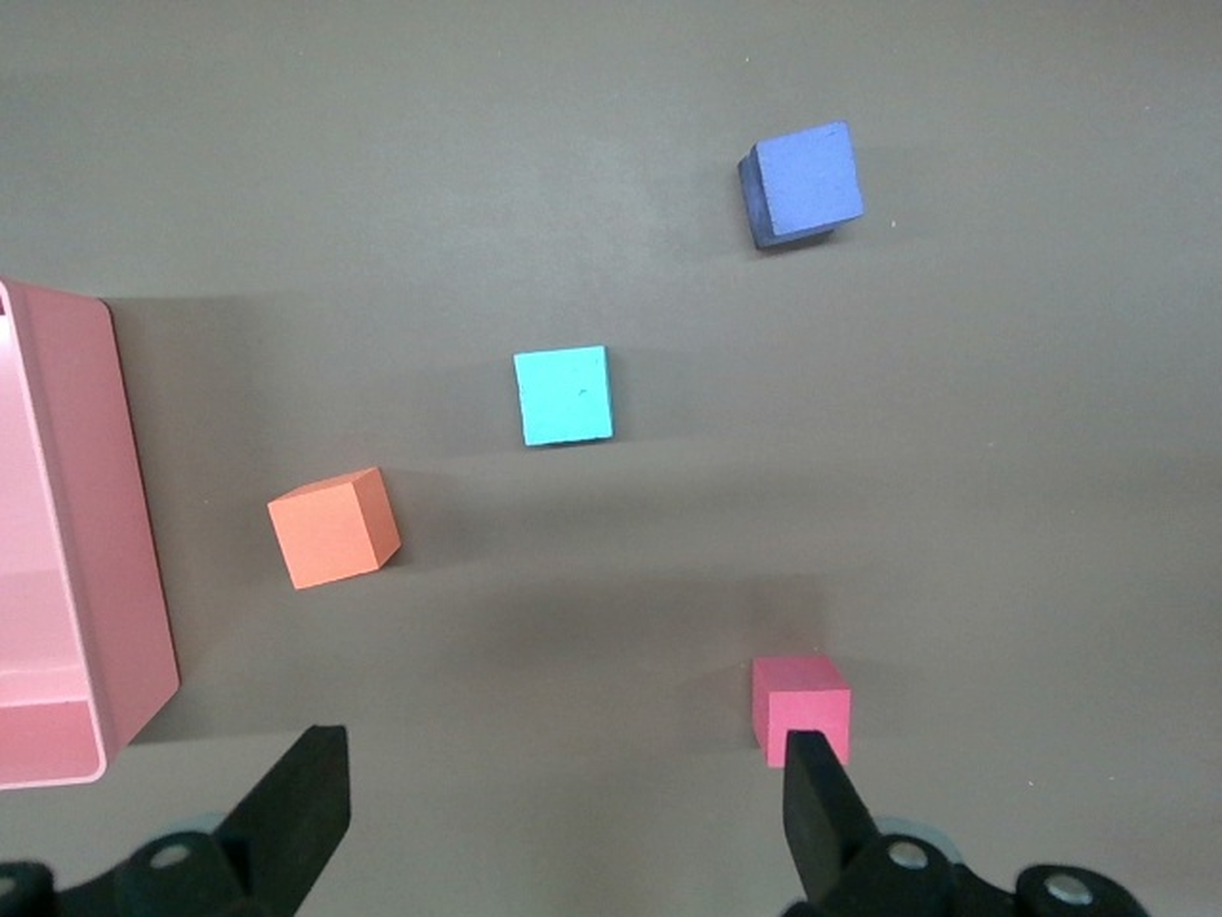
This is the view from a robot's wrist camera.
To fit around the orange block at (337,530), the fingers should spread 7.6 cm.
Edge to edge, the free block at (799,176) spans 7.4 cm.
